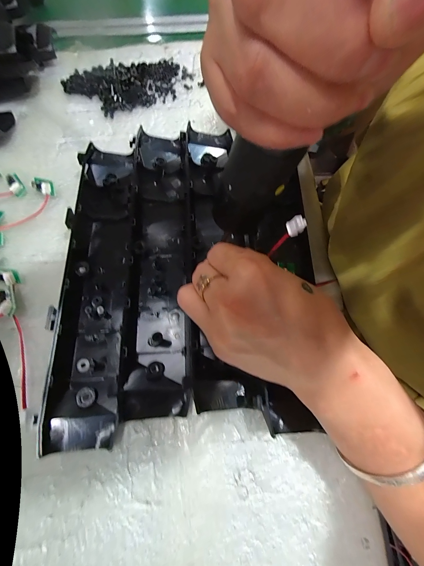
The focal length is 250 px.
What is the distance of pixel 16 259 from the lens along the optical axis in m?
0.237

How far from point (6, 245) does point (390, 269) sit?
12.95 inches

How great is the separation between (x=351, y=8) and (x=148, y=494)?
254mm

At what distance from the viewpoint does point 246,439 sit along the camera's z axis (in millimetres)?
183

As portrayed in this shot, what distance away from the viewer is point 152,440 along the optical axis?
0.184 meters

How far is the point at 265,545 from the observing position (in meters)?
0.160

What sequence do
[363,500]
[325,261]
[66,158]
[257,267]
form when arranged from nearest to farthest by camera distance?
[257,267] → [363,500] → [325,261] → [66,158]

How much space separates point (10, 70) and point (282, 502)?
1.623 feet

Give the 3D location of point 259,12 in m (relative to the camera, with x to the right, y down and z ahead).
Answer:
(0.013, -0.073, 0.067)

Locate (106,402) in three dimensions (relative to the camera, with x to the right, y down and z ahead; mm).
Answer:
(-78, 89, 185)

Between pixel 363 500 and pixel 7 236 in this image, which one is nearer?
pixel 363 500

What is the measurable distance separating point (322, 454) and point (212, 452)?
0.254ft

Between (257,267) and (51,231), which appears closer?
(257,267)

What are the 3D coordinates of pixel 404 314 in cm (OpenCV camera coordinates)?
(14.2, 2.3, 18.3)

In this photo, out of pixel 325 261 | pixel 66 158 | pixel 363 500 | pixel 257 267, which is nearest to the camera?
pixel 257 267

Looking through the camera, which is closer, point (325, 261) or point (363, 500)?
point (363, 500)

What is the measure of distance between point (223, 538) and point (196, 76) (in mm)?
464

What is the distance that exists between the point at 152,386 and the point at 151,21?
1.710 ft

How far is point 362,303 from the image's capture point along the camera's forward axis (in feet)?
0.666

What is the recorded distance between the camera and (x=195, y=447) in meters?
0.180

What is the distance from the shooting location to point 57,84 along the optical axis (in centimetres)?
32.0

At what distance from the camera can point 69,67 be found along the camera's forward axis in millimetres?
334

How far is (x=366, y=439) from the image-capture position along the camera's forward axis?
13.0cm
